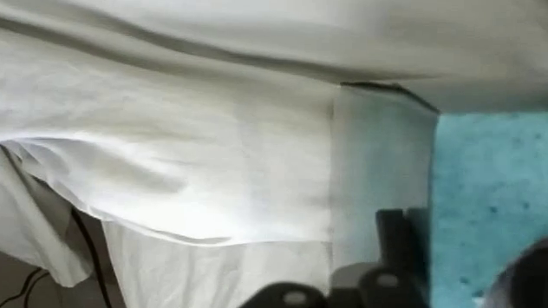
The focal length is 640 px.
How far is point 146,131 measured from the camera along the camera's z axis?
0.27m

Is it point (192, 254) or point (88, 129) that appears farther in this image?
point (192, 254)

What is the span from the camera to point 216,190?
26.7 centimetres

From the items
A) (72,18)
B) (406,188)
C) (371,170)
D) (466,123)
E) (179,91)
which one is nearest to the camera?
(466,123)

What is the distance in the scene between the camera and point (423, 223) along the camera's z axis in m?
0.14

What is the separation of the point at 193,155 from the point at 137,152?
0.02 meters

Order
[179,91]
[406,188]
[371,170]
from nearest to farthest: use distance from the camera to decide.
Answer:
1. [406,188]
2. [371,170]
3. [179,91]

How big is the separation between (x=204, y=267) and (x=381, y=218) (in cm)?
16.5

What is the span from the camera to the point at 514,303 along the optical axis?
0.445ft

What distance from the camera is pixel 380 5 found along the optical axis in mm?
271

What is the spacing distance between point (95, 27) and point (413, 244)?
7.82 inches

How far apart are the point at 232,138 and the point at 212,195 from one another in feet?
0.08

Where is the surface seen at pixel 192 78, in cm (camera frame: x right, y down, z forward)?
(-3.3, -3.1, 27.3)

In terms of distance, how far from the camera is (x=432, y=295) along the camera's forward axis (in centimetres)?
13.5

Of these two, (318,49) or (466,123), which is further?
(318,49)

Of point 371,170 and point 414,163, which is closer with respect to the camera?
point 414,163

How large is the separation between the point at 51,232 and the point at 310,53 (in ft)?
0.89

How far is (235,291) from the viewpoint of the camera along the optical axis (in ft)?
0.98

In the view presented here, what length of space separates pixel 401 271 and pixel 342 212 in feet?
0.36

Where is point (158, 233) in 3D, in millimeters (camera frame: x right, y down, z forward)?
(-51, 36, 290)

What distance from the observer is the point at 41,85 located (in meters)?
0.29

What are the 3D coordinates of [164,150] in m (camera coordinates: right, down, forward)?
(-0.044, -0.001, 0.268)

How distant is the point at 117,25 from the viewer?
28.9 cm
